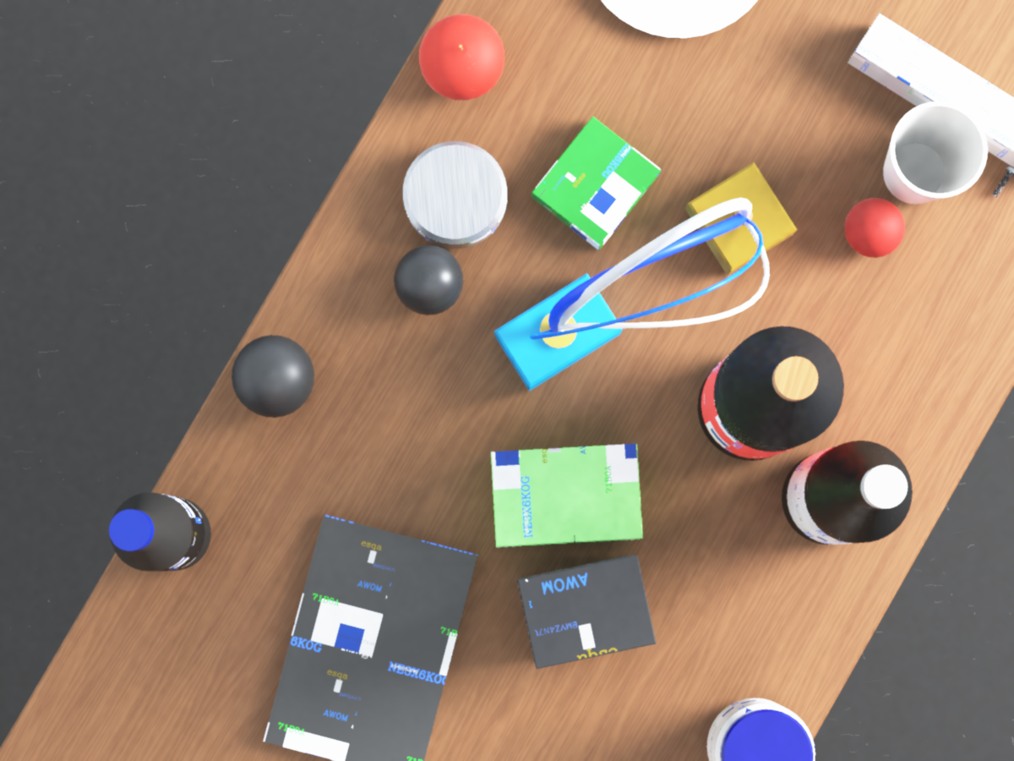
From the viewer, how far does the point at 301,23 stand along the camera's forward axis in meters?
2.74

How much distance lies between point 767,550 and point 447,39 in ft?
1.61

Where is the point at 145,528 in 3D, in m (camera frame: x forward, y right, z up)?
(1.724, -0.261, -0.107)

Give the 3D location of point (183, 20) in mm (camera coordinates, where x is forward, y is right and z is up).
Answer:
(2736, -371, 413)

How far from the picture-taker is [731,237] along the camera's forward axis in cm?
193.7

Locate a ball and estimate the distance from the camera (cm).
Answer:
(273,376), 189.7 cm

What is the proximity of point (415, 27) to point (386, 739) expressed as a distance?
3.493 ft

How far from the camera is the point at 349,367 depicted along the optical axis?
6.445 feet

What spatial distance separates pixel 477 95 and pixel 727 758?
0.57 meters

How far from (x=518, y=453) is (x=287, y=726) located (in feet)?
0.96

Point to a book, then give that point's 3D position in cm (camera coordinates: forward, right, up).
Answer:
(370, 645), at (193.5, -11.1, -21.5)

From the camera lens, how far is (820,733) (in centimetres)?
267.4

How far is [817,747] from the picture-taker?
2.67m

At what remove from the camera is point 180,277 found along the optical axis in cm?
271.4

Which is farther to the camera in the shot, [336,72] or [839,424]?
[336,72]

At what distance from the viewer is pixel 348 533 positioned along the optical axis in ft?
6.37

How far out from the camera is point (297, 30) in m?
2.74

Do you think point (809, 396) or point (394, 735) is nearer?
point (809, 396)

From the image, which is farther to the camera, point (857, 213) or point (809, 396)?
point (857, 213)
